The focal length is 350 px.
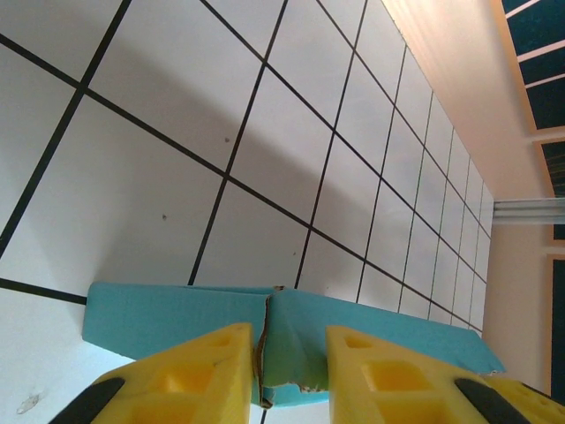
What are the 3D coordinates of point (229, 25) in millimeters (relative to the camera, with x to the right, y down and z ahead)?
(-37, -135, 247)

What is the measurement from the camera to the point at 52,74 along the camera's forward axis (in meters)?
0.168

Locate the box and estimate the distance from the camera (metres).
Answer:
[291, 313], 0.100 metres

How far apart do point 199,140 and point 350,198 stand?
0.593 feet

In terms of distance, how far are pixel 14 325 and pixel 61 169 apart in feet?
0.246

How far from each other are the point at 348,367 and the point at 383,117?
0.388 metres

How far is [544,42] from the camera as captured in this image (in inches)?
16.14

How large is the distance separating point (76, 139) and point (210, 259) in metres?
0.106

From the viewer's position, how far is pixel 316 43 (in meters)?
0.319

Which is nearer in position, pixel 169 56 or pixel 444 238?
pixel 169 56

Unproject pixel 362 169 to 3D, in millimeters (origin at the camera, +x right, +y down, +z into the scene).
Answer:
(87, -48, 375)

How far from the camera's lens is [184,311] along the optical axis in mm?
128

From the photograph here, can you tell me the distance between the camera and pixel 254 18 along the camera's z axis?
26.5cm

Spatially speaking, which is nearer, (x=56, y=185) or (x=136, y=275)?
(x=56, y=185)

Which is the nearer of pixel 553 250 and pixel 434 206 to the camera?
pixel 434 206

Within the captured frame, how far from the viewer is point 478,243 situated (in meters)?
0.688

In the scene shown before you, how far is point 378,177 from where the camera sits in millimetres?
401

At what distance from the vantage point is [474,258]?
26.45 inches
